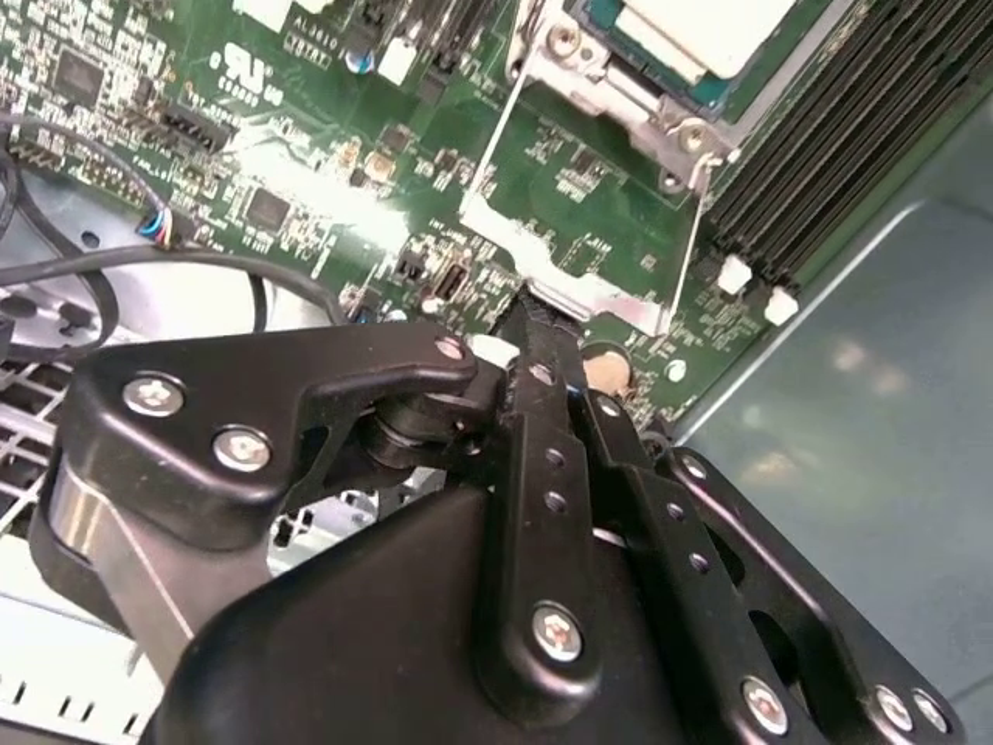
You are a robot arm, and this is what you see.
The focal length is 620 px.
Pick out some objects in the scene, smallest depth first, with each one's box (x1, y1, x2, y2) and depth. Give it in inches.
1. black memory slot: [708, 0, 993, 282]; 6.8 in
2. green motherboard: [0, 0, 870, 424]; 7.1 in
3. black cable: [8, 169, 119, 363]; 7.3 in
4. black cable: [0, 245, 348, 326]; 7.5 in
5. black cable: [247, 273, 268, 334]; 8.1 in

